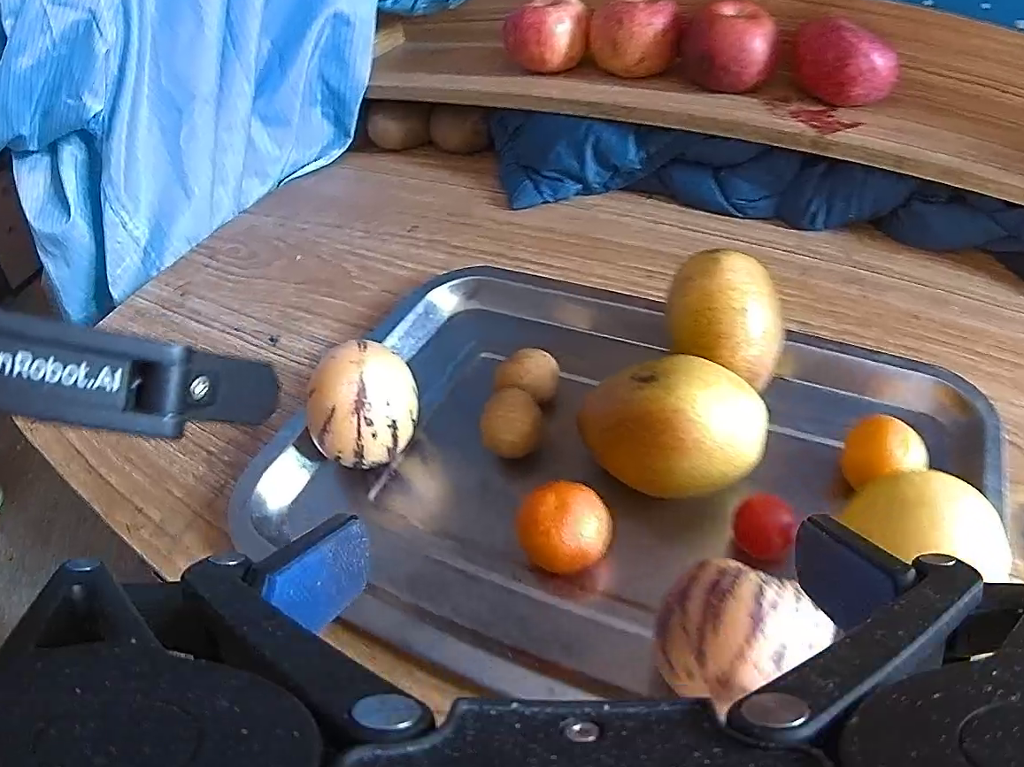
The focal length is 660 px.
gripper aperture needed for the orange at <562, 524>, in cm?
3.4 centimeters

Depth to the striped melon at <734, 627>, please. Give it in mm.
167 millimeters

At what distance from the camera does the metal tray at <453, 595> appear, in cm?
23.3 centimeters

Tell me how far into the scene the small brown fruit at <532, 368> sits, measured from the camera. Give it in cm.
28.9 centimeters

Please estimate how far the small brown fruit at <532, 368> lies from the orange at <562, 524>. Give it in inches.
3.3 inches

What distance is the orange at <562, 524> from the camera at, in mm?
226 millimeters

